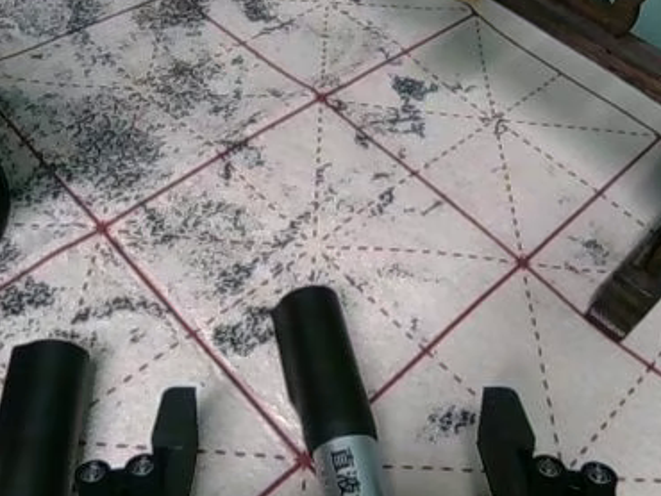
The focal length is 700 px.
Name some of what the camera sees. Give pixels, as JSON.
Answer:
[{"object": "water-based marker", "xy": [329, 404]}]

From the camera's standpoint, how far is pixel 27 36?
0.284m

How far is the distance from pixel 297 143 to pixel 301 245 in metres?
0.046

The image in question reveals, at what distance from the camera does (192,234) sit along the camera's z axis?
0.770ft

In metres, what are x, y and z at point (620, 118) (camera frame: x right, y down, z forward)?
(0.121, -0.054, 0.290)

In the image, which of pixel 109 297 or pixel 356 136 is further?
pixel 356 136

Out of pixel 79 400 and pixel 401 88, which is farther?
pixel 401 88

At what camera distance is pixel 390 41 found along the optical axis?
304 millimetres

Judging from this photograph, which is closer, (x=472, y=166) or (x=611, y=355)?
(x=611, y=355)

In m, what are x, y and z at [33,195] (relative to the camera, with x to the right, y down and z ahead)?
(-0.102, -0.018, 0.236)

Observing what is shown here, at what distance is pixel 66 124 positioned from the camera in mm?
257

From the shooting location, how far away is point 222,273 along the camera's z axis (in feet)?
0.746

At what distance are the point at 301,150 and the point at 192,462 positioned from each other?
5.33 inches

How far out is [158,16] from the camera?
0.301m

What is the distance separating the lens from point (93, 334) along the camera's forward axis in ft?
0.688

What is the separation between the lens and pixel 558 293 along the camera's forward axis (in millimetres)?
235

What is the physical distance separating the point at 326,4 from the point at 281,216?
0.420 ft

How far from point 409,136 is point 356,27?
69 millimetres
